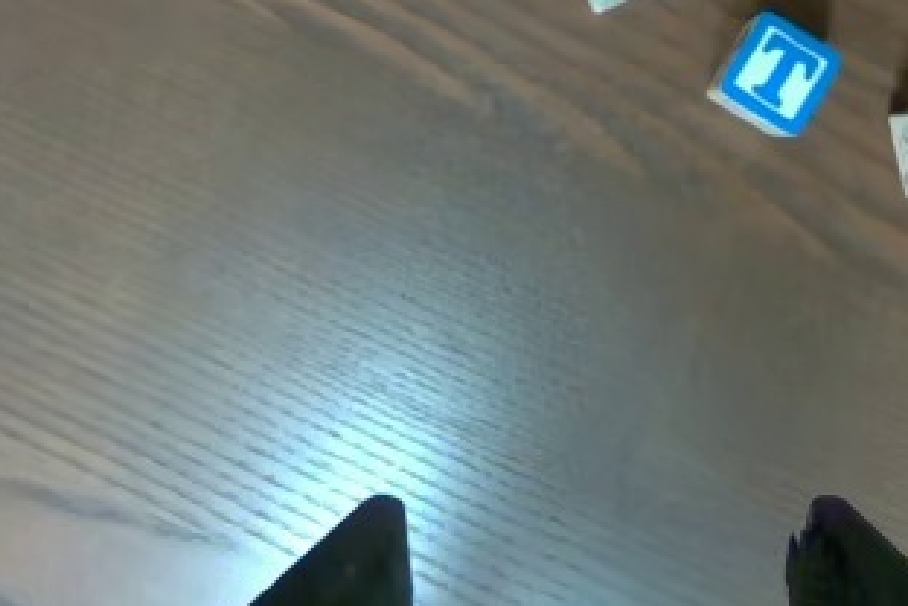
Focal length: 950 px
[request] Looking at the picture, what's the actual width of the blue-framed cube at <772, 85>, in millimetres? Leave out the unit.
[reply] 33
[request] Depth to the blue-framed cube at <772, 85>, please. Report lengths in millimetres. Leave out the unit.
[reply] 301
